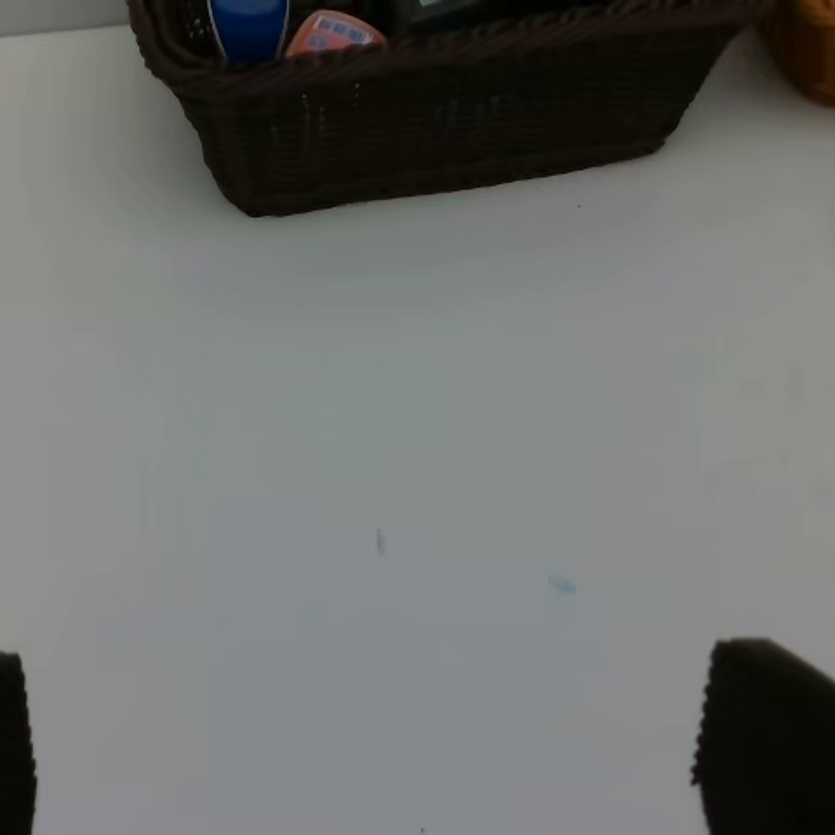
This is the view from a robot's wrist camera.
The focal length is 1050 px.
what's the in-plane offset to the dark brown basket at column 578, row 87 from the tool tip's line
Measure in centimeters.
right 10.5 / up 2.9

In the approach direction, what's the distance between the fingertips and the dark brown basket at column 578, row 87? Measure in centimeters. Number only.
38.0

